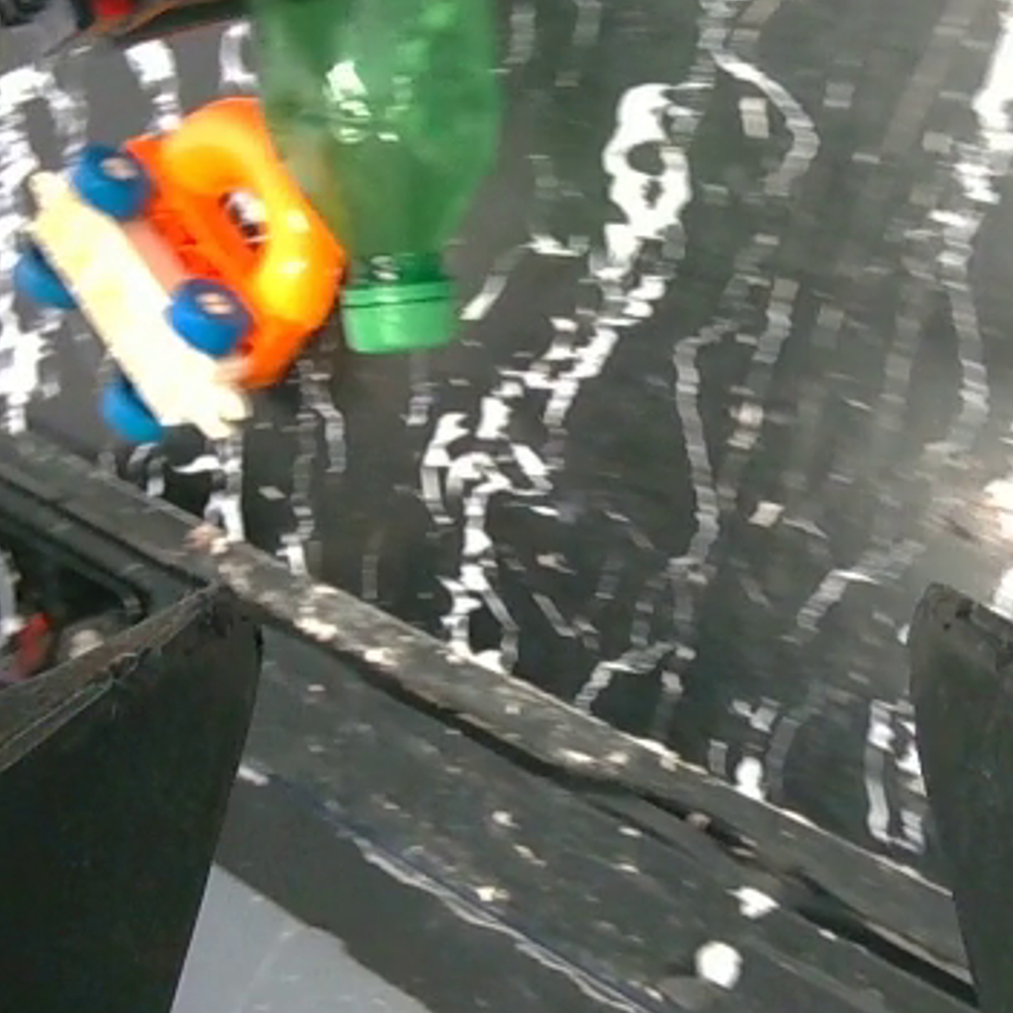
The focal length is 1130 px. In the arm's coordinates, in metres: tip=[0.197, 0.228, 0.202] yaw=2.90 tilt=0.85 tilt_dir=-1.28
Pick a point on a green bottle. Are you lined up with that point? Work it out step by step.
Green bottle: pixel (378, 64)
Going straight down, the gripper lands at: (924, 439)
Offset right in the picture ≈ -0.113 m
Offset up in the picture ≈ 0.095 m
Picture right, in the arm's axes = (cos(yaw), sin(yaw)) = (cos(2.90), sin(2.90)) = (-0.971, 0.239)
Picture up, in the arm's axes = (-sin(yaw), cos(yaw)) = (-0.239, -0.971)
Move = offset right × picture right + offset up × picture up = -0.113 × (-0.971, 0.239) + 0.095 × (-0.239, -0.971) = (0.087, -0.119) m
Target = tip + move = (0.197, 0.228) + (0.087, -0.119) = (0.284, 0.109) m
Length of the move = √(0.087² + (-0.119)²) = 0.147 m
Lined up (within 0.02 m)? 0.147 ≥ 0.02, so no
